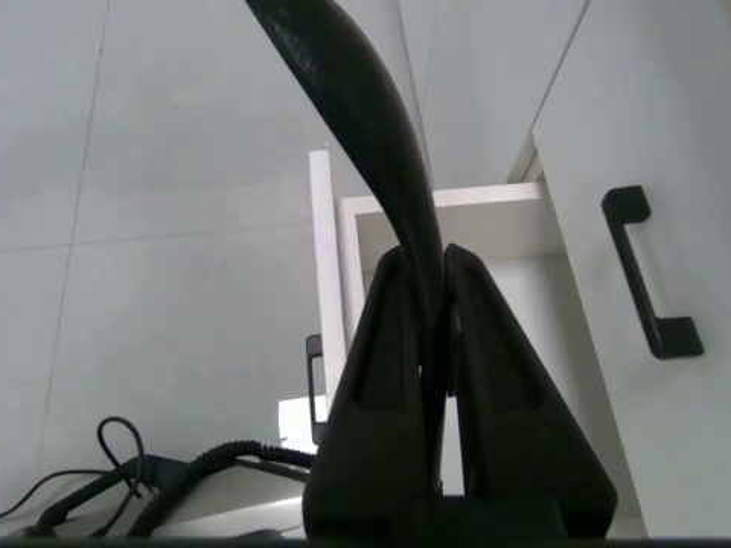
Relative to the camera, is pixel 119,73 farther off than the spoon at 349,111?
Yes.
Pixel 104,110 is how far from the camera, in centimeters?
113.3 cm.
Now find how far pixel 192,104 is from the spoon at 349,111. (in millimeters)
1149 mm.
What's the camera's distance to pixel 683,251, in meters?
0.249 m.
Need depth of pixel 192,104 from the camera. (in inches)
43.8 in.
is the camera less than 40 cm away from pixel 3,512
No.
